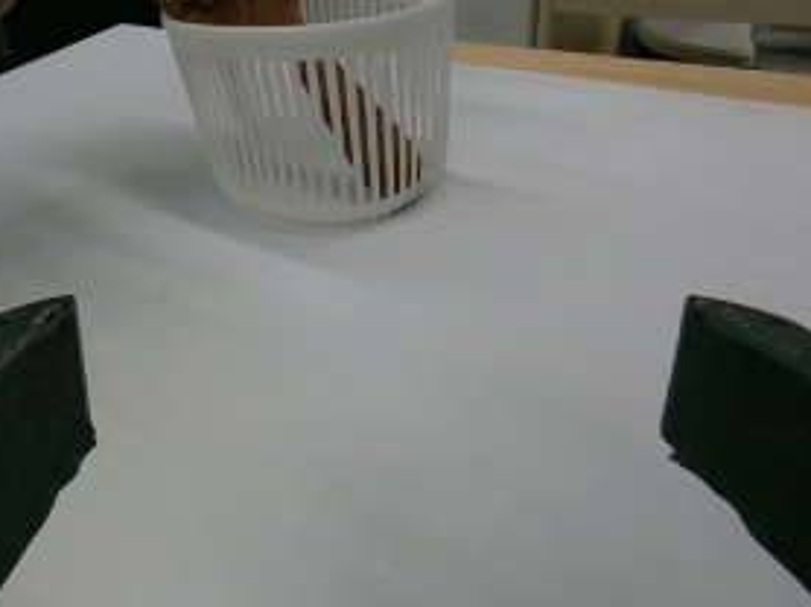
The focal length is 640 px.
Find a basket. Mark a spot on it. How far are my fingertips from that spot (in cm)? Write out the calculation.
Where the fingertips would meet: at (366, 316), depth ~ 11.2 cm
Basket: at (319, 97), depth ~ 25.8 cm
Forward = object depth - fingertip depth = 25.8 - 11.2 = 14.6 cm
Right of the fingertips ~ -0.8 cm
Down from the fingertips ~ -8.0 cm
Total distance = sqrt(forward**2 + right**2 + down**2) = sqrt(14.6**2 + (-0.8)**2 + (-8.0)**2) = 16.7 cm
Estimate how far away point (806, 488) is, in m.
0.070
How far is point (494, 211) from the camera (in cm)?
29.6
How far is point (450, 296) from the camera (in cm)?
25.4
